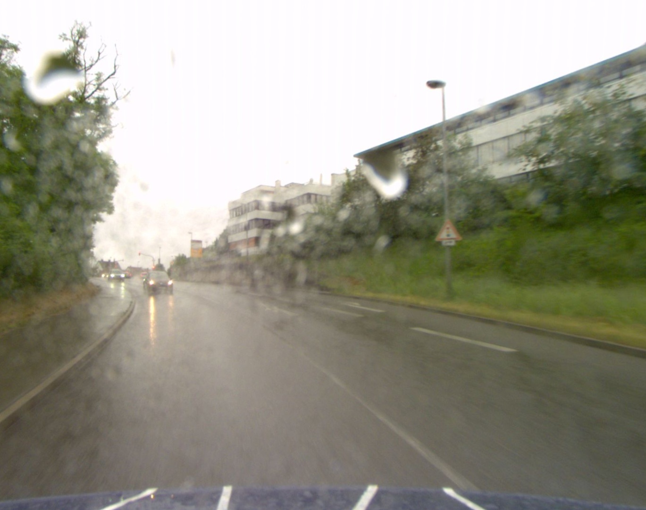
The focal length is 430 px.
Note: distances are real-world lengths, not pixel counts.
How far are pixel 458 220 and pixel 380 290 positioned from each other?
20.7 ft

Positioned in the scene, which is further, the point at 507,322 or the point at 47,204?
the point at 47,204

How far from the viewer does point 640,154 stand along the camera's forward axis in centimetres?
1886

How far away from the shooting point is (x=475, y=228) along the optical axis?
2385 centimetres

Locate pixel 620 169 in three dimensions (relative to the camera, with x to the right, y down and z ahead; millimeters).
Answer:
(10760, -3176, 19374)

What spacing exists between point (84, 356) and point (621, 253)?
48.1ft

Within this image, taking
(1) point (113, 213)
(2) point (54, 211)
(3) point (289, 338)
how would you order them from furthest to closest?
(1) point (113, 213)
(2) point (54, 211)
(3) point (289, 338)

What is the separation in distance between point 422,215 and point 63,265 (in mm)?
21585

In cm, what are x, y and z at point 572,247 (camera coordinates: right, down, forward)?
(733, -18, 1537)

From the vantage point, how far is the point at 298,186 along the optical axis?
72881 millimetres

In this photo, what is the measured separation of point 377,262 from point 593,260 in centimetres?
1267

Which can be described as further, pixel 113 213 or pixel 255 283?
pixel 255 283

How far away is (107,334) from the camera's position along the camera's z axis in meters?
9.57

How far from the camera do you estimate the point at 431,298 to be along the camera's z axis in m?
17.9

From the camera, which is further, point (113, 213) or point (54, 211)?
point (113, 213)

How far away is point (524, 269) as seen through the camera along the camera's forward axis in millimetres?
16149

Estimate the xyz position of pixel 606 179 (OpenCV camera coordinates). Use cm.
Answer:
(1116, -304, 2095)

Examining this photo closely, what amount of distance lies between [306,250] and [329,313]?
18.6m

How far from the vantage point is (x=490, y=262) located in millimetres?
19985

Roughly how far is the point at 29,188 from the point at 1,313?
8243mm

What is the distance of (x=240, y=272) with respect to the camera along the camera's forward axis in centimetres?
4300

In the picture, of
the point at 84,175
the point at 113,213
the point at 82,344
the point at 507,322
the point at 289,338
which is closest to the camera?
the point at 82,344

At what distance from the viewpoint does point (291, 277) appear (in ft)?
102
